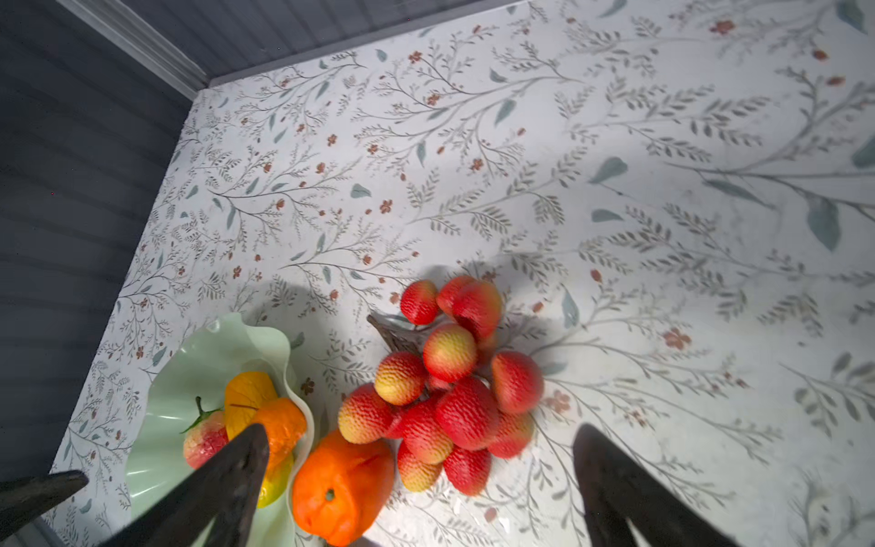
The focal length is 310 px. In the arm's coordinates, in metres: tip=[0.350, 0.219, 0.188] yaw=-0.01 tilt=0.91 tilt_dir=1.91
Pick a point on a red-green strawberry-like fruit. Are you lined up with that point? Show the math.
Red-green strawberry-like fruit: at (466, 411)
Where the gripper would land if it went straight down: (490, 416)
Gap right in the picture ≈ -0.013 m
Gap up in the picture ≈ 0.004 m
Picture right, in the arm's axes = (cos(yaw), sin(yaw)) = (cos(-0.01), sin(-0.01)) = (1.000, -0.010)
Picture up, in the arm's axes = (-sin(yaw), cos(yaw)) = (0.010, 1.000)
Move = gap right · picture right + gap up · picture up = -0.013 · (1.000, -0.010) + 0.004 · (0.010, 1.000) = (-0.013, 0.004) m
New position = tip + move = (0.350, 0.219) + (-0.013, 0.004) = (0.337, 0.223) m
Distance to move = √((-0.013)² + 0.004²) = 0.014 m
Lined up (within 0.02 m)? 0.014 < 0.02, so yes
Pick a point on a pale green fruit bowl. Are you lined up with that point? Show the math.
Pale green fruit bowl: at (229, 348)
Where the gripper would land if it went straight down: (490, 416)
Gap right in the picture ≈ -0.281 m
Gap up in the picture ≈ 0.057 m
Picture right, in the arm's axes = (cos(yaw), sin(yaw)) = (cos(-0.01), sin(-0.01)) = (1.000, -0.010)
Picture up, in the arm's axes = (-sin(yaw), cos(yaw)) = (0.010, 1.000)
Move = gap right · picture right + gap up · picture up = -0.281 · (1.000, -0.010) + 0.057 · (0.010, 1.000) = (-0.280, 0.060) m
New position = tip + move = (0.350, 0.219) + (-0.280, 0.060) = (0.070, 0.279) m
Distance to move = √((-0.280)² + 0.060²) = 0.286 m
Lined up (within 0.02 m)? 0.286 ≥ 0.02, so no
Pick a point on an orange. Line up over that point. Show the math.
Orange: at (250, 390)
Where the gripper would land if it went straight down: (490, 416)
Gap right in the picture ≈ -0.245 m
Gap up in the picture ≈ 0.018 m
Picture right, in the arm's axes = (cos(yaw), sin(yaw)) = (cos(-0.01), sin(-0.01)) = (1.000, -0.010)
Picture up, in the arm's axes = (-sin(yaw), cos(yaw)) = (0.010, 1.000)
Move = gap right · picture right + gap up · picture up = -0.245 · (1.000, -0.010) + 0.018 · (0.010, 1.000) = (-0.245, 0.020) m
New position = tip + move = (0.350, 0.219) + (-0.245, 0.020) = (0.105, 0.239) m
Distance to move = √((-0.245)² + 0.020²) = 0.246 m
Lined up before the move (within 0.02 m)? 0.246 ≥ 0.02, so no
